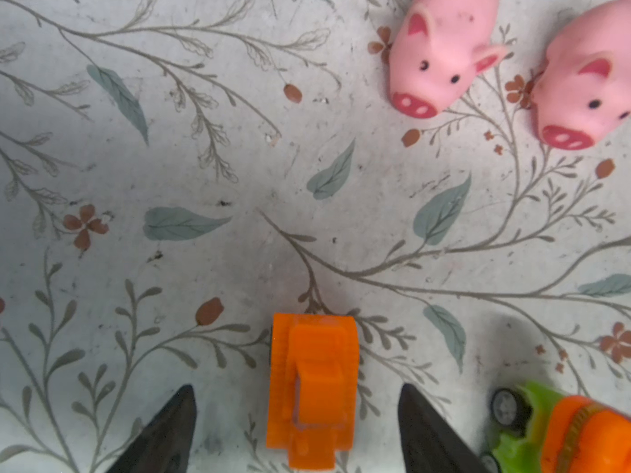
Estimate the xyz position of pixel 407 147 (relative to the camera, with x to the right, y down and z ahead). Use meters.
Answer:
(0.036, -0.033, 0.122)

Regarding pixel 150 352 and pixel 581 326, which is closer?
pixel 150 352

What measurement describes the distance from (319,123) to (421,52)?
4.1 centimetres

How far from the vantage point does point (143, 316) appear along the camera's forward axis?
10.7 cm

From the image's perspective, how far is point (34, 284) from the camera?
0.337 ft

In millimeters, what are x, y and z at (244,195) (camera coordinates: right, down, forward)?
(-27, -15, 113)

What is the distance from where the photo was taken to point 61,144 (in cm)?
10.5

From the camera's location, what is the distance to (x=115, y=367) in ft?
0.347

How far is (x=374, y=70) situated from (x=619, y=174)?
0.110 m

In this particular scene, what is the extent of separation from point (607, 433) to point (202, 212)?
0.459ft

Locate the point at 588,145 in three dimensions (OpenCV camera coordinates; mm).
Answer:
(102, -32, 120)

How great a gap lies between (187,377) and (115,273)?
0.146 ft

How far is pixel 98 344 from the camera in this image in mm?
105

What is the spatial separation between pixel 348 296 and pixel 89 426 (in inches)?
4.09

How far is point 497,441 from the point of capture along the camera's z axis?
0.405 feet

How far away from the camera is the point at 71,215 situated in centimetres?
10.5

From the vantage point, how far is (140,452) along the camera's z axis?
6.6cm

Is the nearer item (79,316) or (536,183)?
(79,316)

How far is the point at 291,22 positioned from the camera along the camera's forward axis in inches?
4.62

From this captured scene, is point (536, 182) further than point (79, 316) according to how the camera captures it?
Yes

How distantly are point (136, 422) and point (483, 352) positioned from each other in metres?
0.133
